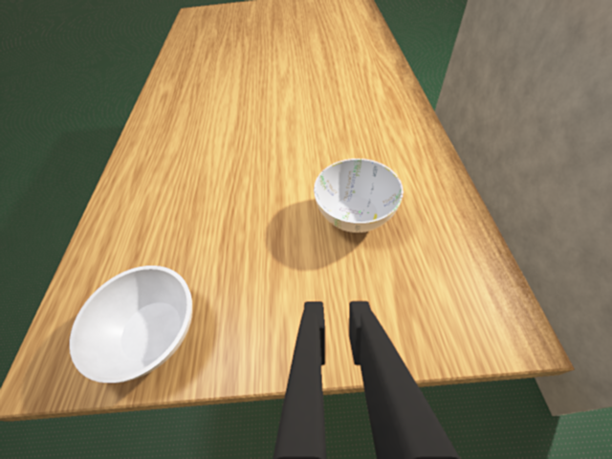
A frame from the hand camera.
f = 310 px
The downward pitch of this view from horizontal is 54°.
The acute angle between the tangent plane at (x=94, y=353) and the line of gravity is 30°.
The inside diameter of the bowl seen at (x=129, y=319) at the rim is 110 mm.
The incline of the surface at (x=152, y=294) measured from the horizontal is 50°.
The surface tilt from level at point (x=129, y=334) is 0°.
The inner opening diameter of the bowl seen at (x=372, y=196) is 104 mm.
